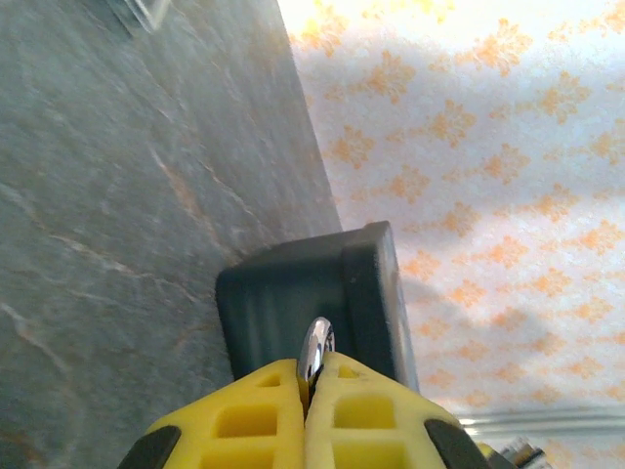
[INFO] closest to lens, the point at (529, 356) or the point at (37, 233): point at (37, 233)
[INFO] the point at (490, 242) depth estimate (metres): 0.560
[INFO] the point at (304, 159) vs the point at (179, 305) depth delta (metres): 0.235
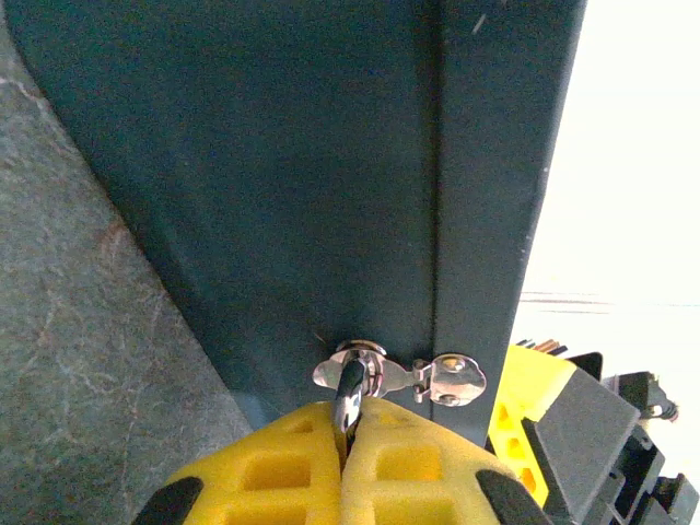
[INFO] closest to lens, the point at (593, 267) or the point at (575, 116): point at (575, 116)
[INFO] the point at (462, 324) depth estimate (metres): 0.087
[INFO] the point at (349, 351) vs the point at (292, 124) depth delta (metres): 0.036
